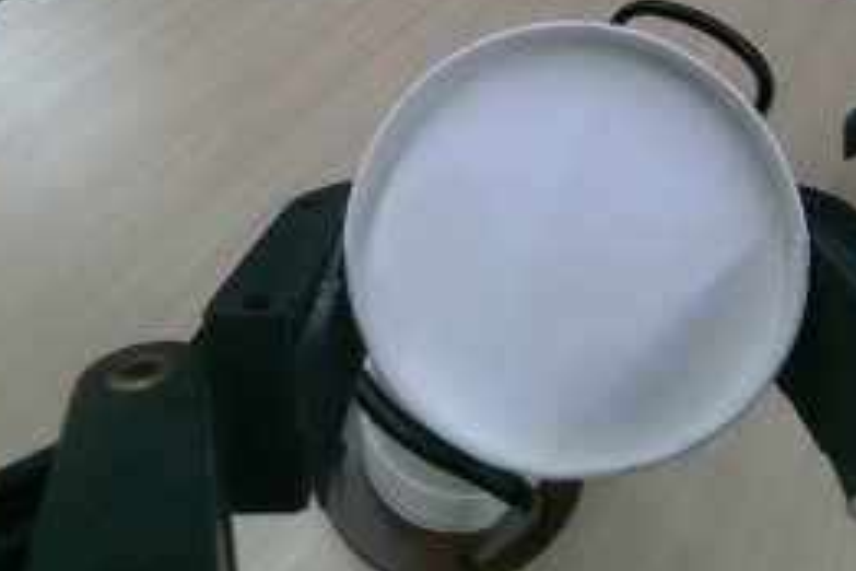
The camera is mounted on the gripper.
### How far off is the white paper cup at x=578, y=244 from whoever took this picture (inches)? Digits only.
3.3

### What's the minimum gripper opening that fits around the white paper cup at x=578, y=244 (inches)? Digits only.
2.1

